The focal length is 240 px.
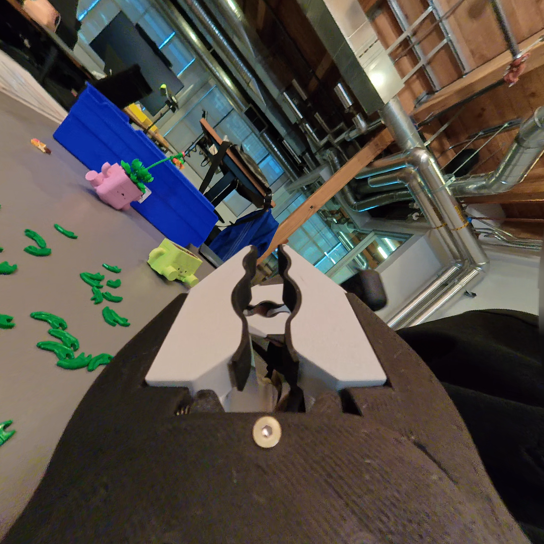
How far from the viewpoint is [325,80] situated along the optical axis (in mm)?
3582

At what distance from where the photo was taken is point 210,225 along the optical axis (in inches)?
18.69

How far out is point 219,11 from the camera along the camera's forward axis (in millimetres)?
3834

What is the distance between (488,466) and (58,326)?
337 millimetres

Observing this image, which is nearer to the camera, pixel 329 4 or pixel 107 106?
pixel 107 106

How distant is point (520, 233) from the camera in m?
2.818

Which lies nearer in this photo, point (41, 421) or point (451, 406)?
point (451, 406)

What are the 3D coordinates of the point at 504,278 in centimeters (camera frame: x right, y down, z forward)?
(255.6, 7.9, 262.6)

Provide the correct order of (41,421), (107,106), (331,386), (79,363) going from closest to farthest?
1. (331,386)
2. (41,421)
3. (79,363)
4. (107,106)

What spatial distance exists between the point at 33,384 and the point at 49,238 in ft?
0.461

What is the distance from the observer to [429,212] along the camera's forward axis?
2.755 m

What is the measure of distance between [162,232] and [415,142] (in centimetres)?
300.4

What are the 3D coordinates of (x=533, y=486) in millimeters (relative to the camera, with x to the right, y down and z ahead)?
(188, 155, 173)

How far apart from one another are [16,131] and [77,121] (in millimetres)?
99

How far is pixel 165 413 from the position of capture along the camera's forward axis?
2.24 inches

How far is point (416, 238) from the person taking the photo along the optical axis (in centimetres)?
321.3

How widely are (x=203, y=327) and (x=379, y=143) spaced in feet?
11.651

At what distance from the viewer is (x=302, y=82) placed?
13.468 feet

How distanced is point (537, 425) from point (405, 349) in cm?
22.9

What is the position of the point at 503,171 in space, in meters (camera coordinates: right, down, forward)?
(1.946, -0.847, 2.005)

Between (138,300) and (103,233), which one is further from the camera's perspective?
(103,233)

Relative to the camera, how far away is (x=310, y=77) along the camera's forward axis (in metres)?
3.851

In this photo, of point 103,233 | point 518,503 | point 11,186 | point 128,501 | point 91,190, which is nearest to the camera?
point 128,501
